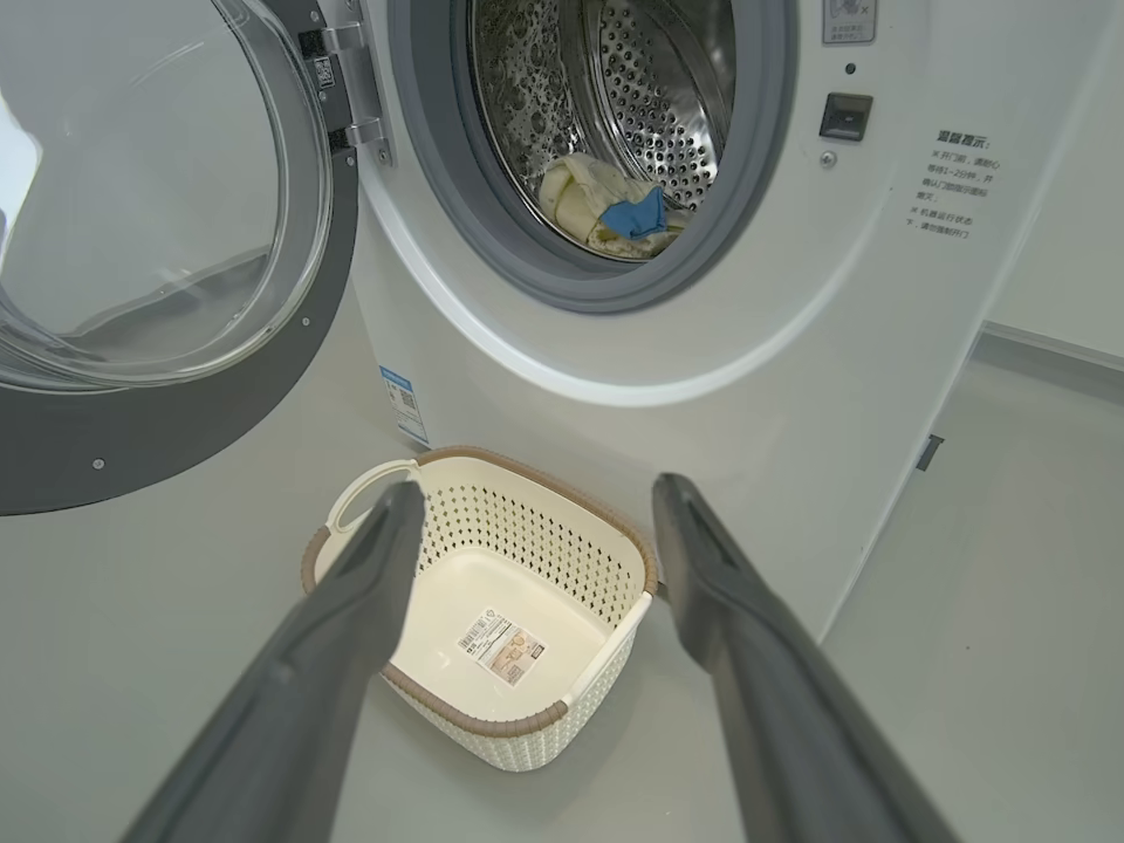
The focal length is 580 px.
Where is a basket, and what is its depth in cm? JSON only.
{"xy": [533, 589], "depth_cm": 61.9}
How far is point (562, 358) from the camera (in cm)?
53.2
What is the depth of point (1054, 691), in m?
0.507
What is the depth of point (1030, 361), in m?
0.851
